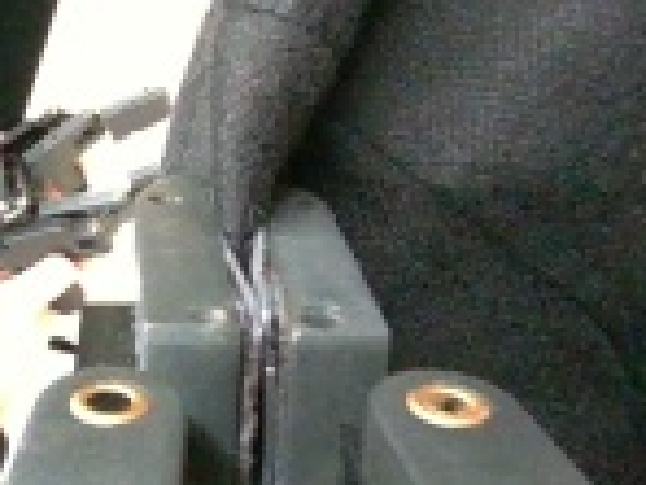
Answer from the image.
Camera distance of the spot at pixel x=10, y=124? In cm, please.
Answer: around 150 cm
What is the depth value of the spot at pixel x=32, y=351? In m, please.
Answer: around 0.51 m
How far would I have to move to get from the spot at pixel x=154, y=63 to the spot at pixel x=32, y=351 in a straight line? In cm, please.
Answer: around 25 cm
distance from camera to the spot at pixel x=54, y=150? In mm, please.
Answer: around 506 mm
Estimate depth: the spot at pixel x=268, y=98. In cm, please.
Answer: around 11 cm
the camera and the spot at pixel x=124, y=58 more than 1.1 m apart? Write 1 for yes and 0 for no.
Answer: 0
